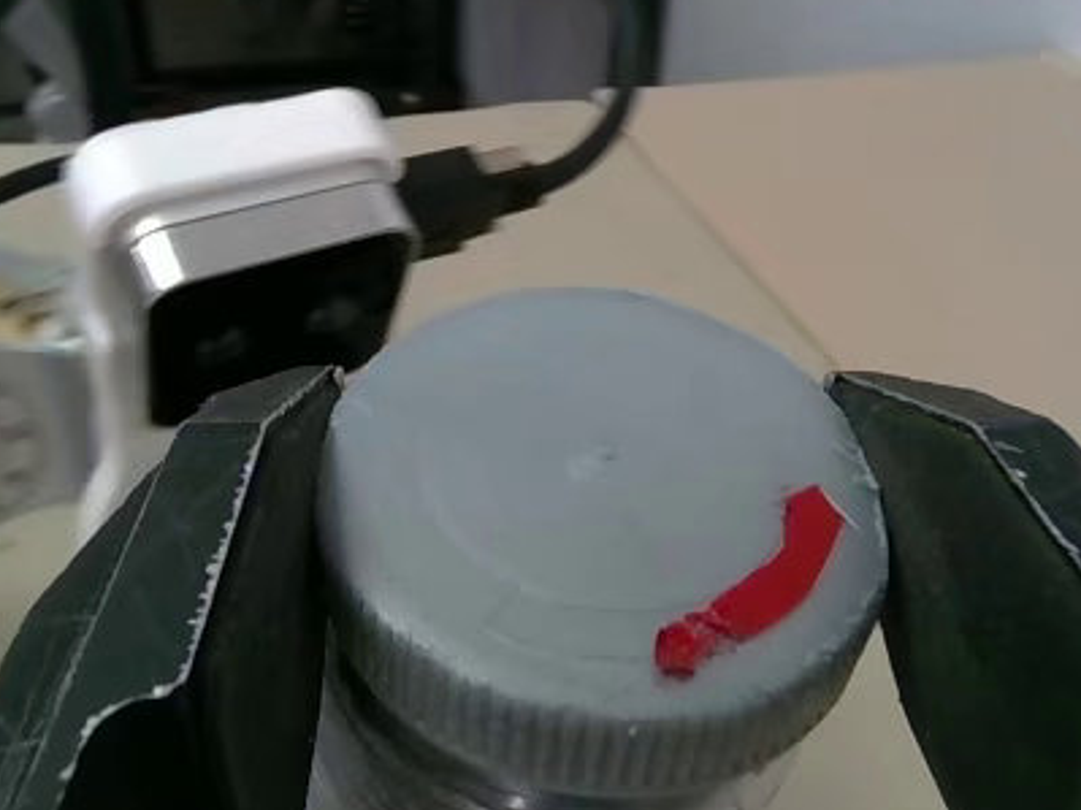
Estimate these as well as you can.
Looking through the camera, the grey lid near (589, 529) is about 8.1 cm away.
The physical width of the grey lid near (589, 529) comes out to 4.3 cm.
